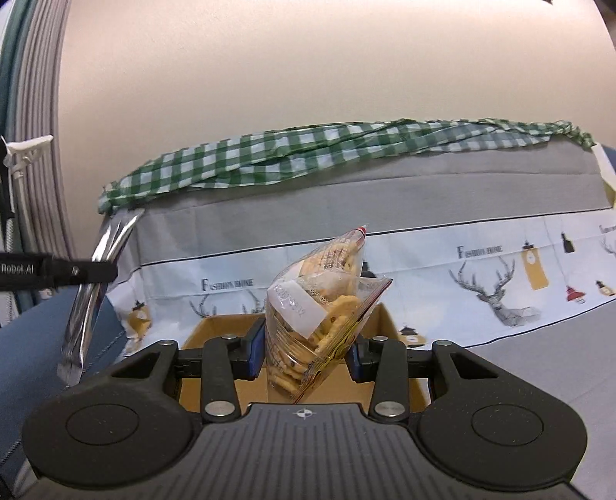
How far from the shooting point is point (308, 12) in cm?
67.4

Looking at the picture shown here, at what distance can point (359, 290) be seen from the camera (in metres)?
0.117

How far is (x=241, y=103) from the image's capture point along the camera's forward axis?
76.0 centimetres

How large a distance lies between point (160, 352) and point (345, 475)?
6.9cm

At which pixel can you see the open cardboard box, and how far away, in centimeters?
[216,327], 43.9 centimeters

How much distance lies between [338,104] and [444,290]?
23.14 inches

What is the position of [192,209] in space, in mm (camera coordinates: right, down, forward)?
(-277, -123, 665)

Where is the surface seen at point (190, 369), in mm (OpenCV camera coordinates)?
(-38, 37, 85)

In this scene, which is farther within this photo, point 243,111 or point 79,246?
point 79,246

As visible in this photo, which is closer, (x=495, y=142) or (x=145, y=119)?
(x=495, y=142)

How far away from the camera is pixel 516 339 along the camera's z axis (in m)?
0.435

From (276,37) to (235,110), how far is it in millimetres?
285

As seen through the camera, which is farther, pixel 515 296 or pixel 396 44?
pixel 396 44

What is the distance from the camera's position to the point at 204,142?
792 mm

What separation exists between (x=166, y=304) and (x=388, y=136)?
0.690 metres

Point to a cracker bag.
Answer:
(320, 308)

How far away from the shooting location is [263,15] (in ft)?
2.234

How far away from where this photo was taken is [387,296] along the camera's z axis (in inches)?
24.20

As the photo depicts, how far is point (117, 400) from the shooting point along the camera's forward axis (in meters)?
0.051
